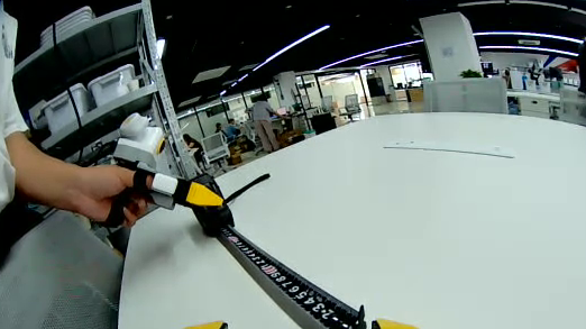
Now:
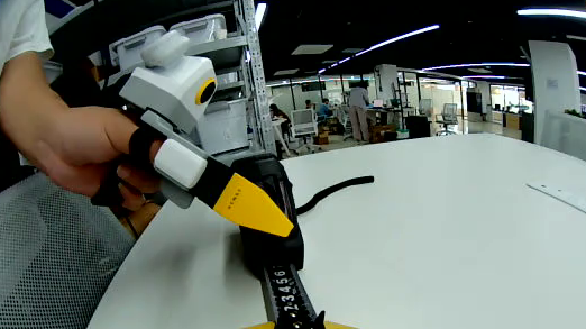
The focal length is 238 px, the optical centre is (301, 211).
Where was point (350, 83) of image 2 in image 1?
[252, 98]
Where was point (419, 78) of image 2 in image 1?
[318, 77]
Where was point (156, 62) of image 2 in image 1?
[131, 134]
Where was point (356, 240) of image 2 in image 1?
[259, 206]
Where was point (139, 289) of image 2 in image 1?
[145, 270]
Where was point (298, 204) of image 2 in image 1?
[224, 197]
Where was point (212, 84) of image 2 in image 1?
[162, 140]
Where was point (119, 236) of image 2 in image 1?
[112, 255]
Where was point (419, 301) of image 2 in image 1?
[291, 217]
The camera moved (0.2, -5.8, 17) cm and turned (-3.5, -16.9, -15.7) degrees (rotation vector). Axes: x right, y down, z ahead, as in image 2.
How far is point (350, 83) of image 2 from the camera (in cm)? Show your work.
Match in image 1: (252, 98)
Lens distortion: too large to triangulate
Estimated depth ≈ 543.9 cm
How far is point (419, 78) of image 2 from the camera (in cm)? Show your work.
Match in image 1: (318, 77)
Lens distortion: too large to triangulate
Estimated depth ≈ 502.1 cm
